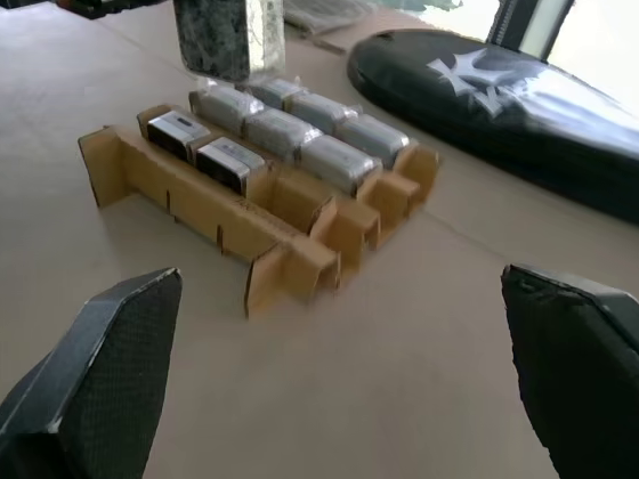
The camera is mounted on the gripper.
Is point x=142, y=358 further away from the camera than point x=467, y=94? no
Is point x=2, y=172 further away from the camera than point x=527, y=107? no
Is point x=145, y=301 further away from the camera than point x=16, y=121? no
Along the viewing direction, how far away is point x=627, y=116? The z-distance from the camera to point x=627, y=116 is 0.404 m.
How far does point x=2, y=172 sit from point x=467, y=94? The vector from point x=467, y=94 to point x=2, y=172 has a length of 0.374 m.
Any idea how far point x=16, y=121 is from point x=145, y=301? distance from point x=16, y=121 to point x=145, y=301 is roughly 0.364 m
